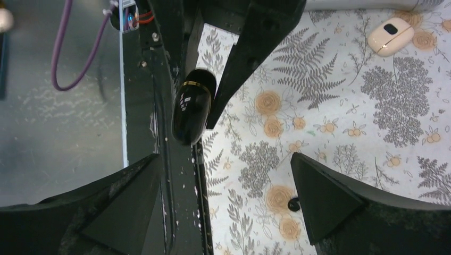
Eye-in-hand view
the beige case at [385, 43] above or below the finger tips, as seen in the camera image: above
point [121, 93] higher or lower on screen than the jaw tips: higher
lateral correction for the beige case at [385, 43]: right
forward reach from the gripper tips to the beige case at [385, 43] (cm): 21.7
